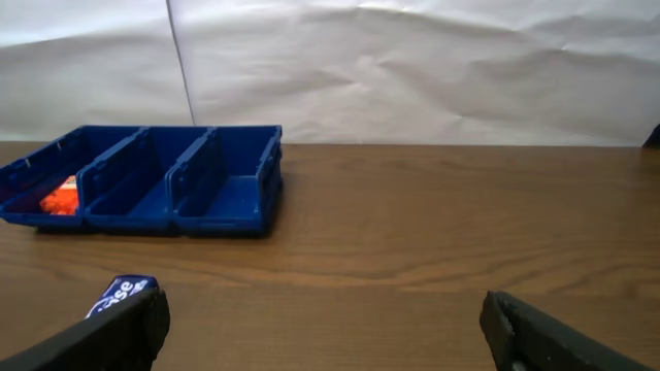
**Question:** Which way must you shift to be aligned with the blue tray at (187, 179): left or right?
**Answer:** I'm going with left.

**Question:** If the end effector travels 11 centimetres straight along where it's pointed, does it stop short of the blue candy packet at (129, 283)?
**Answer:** Yes

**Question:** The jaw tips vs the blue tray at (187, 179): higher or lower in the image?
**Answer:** The jaw tips are lower in the image.

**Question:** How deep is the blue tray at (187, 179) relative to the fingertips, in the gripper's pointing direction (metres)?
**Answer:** Roughly 0.262 metres.

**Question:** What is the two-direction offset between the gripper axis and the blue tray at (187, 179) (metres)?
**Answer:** In the gripper frame, pointing the fingers straight at the blue tray at (187, 179) calls for a shift of 0.164 metres to the left and 0.097 metres down.

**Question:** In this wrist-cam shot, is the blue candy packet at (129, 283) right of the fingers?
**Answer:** No

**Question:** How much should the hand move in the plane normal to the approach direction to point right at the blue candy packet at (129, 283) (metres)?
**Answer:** Go 0.178 metres to the left and 0.140 metres down.

